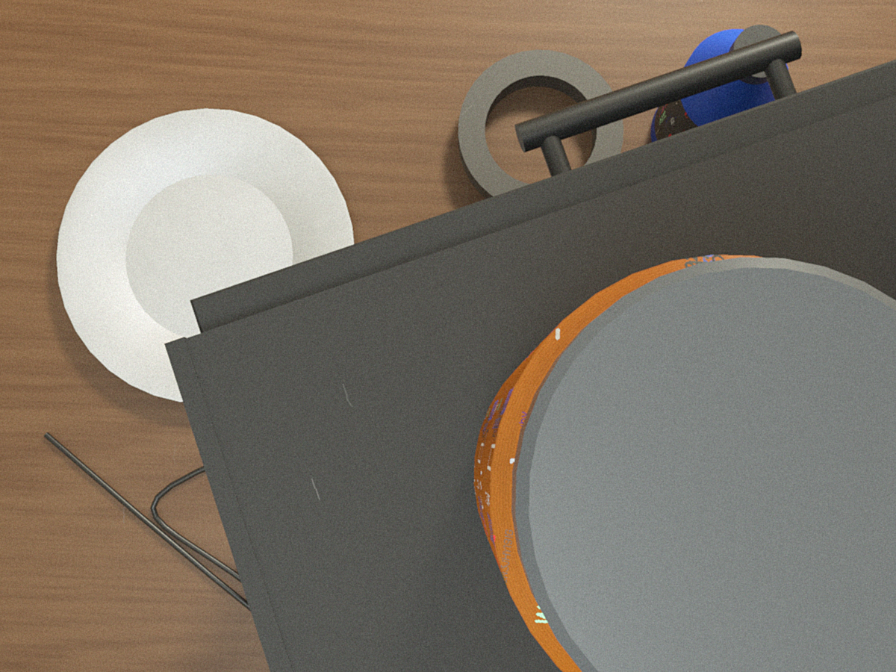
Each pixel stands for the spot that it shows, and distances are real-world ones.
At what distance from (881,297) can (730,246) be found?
14.8cm

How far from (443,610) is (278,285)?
0.107 metres

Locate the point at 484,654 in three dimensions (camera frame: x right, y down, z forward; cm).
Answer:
(1.0, 9.0, 31.4)

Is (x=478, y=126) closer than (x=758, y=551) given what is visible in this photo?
No

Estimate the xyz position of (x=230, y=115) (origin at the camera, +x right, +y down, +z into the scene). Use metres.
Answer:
(-0.149, -0.151, 0.763)

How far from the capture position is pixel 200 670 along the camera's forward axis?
743 millimetres

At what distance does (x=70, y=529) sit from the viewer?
2.467 feet

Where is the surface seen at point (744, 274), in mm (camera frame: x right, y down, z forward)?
(47, -10, 178)

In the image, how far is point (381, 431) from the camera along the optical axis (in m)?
0.320

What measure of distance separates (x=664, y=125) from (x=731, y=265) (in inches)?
22.65

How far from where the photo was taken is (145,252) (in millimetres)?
766

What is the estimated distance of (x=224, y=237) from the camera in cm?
76.7

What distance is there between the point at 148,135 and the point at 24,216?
10.4 cm

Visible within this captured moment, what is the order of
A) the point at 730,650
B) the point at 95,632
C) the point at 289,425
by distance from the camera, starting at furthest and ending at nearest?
the point at 95,632
the point at 289,425
the point at 730,650

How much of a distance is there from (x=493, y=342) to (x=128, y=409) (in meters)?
0.497

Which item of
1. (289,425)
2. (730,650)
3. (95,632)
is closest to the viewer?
(730,650)

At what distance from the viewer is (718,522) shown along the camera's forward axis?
6.87 inches

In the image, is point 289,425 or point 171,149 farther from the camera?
point 171,149

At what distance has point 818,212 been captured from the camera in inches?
12.84

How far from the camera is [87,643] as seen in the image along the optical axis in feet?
2.444

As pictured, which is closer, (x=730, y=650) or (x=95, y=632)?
(x=730, y=650)

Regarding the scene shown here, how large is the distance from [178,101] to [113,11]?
0.263 feet

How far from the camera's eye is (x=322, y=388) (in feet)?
1.055
